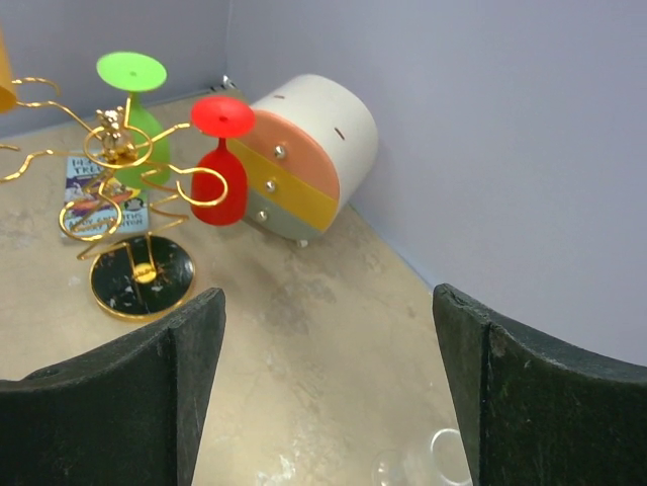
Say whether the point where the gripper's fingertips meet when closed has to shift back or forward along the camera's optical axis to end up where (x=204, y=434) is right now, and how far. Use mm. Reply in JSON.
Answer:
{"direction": "forward", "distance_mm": 398}

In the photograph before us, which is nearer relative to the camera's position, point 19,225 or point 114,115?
point 114,115

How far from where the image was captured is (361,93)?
29.47 inches

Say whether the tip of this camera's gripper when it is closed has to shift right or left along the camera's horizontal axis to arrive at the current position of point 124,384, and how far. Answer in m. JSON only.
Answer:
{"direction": "left", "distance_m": 0.040}

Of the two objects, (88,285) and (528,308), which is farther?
(528,308)

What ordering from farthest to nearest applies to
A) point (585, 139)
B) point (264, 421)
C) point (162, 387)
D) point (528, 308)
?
point (528, 308) > point (264, 421) > point (585, 139) > point (162, 387)

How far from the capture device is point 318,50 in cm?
77.6

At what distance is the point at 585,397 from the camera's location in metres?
0.061

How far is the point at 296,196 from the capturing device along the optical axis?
2.155 feet

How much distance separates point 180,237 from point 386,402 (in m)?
0.458

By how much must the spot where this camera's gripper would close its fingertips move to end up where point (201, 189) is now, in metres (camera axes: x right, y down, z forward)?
(-0.173, -0.095, 0.386)

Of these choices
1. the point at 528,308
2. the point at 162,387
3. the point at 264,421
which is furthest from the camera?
the point at 528,308

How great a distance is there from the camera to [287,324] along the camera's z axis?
2.223ft

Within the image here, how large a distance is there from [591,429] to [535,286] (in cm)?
67.5

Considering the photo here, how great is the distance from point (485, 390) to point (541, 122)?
560 millimetres

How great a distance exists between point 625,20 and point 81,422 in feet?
2.009

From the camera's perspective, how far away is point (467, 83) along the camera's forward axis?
0.603 m

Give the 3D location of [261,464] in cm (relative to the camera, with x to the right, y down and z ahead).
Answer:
(-9.6, 29.9, 54.6)

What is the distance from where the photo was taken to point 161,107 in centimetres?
89.0

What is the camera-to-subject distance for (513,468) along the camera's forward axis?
0.087 m

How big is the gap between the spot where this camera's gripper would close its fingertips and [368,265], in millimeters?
654

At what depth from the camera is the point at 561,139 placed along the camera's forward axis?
1.777ft

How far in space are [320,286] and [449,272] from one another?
25.6 centimetres

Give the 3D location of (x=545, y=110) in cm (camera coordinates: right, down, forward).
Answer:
(29.6, -18.9, 54.1)

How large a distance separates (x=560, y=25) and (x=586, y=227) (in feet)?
0.890

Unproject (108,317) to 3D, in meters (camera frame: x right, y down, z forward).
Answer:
(-0.338, 0.105, 0.600)

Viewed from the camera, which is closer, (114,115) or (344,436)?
(114,115)
